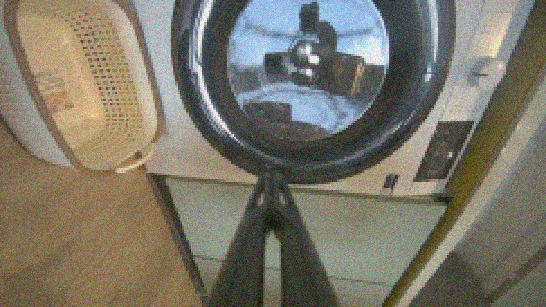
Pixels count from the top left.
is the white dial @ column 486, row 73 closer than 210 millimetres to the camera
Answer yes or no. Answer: No
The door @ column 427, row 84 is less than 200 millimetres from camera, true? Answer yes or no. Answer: No
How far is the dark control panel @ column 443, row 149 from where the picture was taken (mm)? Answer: 442
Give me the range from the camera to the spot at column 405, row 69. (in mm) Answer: 368
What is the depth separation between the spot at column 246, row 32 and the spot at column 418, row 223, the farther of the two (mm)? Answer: 141
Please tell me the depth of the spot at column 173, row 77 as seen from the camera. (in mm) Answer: 452
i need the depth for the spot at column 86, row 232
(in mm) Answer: 475
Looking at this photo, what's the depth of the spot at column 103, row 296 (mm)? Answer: 531
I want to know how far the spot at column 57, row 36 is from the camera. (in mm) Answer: 379
